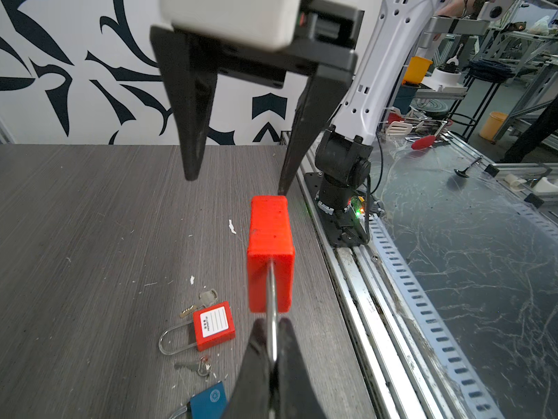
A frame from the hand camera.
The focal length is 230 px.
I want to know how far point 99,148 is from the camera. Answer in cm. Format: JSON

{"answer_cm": 55.7}

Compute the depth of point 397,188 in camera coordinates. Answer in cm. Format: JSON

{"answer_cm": 55.1}

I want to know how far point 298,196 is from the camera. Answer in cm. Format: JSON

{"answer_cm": 50.6}

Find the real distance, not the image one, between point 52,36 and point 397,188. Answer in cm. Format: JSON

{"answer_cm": 82.1}

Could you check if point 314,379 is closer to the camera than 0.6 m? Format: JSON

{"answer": true}

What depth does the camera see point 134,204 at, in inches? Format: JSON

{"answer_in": 17.2}

